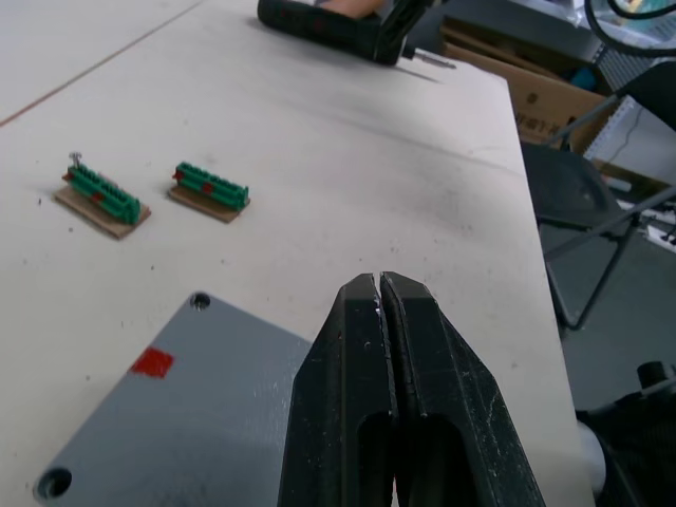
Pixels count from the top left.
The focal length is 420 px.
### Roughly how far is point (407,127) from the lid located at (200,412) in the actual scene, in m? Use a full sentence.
The distance of point (407,127) from the lid located at (200,412) is about 0.345m.

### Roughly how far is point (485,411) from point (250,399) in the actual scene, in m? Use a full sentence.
The distance of point (485,411) from point (250,399) is about 0.092m.

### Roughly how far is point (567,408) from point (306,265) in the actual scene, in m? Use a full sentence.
The distance of point (567,408) from point (306,265) is about 0.168m.

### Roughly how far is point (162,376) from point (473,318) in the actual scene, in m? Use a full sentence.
The distance of point (162,376) from point (473,318) is about 0.188m.

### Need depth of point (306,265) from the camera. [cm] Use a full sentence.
Measured from the camera, point (306,265) is 25.2cm away.

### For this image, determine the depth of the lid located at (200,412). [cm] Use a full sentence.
The camera is separated from the lid located at (200,412) by 12.8cm.

